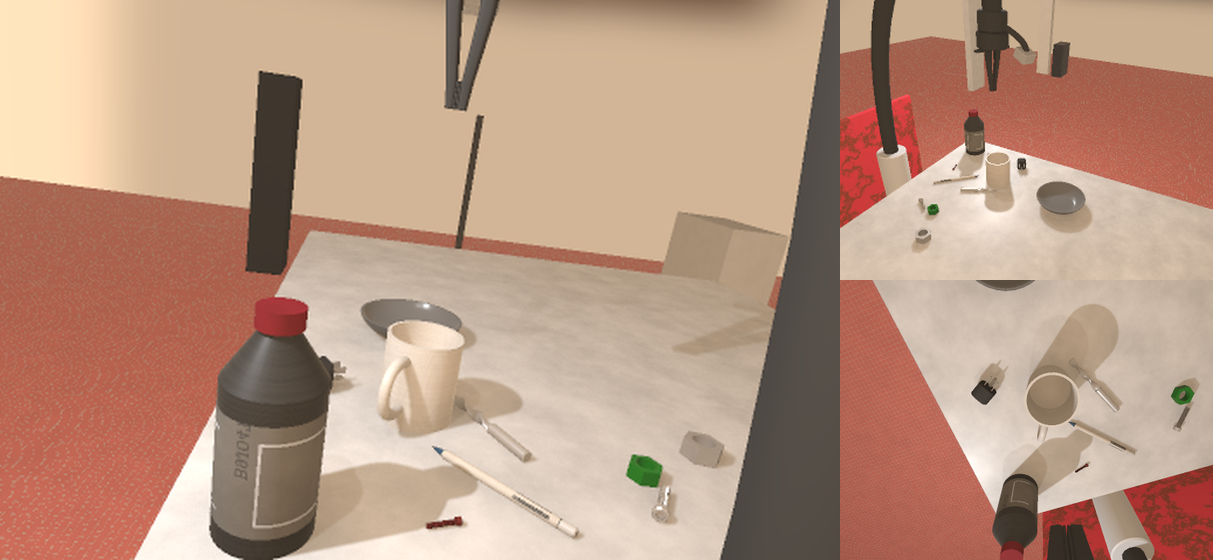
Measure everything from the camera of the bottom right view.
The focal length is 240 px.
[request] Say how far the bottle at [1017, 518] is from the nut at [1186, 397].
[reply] Approximately 31.7 centimetres.
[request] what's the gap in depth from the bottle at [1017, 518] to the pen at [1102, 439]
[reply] Roughly 6.3 centimetres.
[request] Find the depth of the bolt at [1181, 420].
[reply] Its depth is about 36.8 centimetres.
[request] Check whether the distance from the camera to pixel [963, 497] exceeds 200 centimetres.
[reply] No
